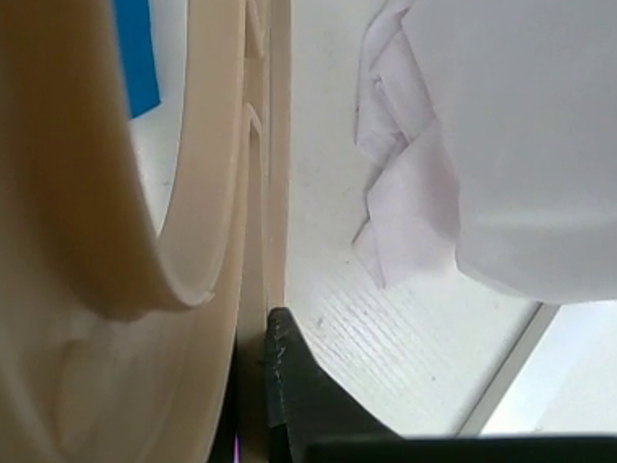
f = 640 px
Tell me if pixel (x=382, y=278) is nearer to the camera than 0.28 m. No.
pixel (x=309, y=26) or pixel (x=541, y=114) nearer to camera pixel (x=541, y=114)
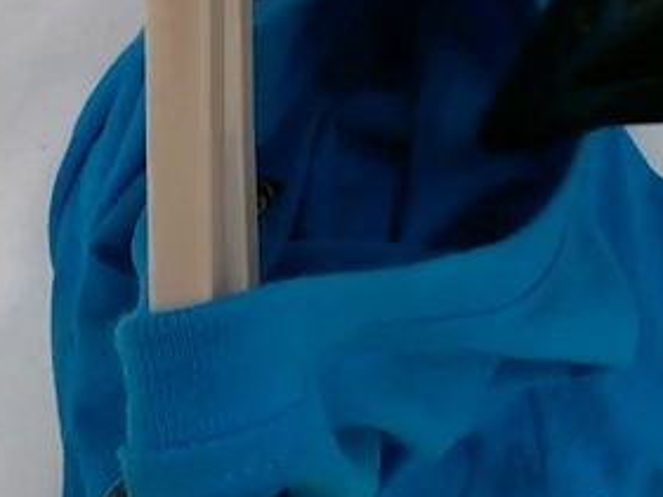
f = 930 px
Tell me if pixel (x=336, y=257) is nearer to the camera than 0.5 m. Yes.
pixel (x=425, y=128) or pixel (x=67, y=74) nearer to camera pixel (x=425, y=128)
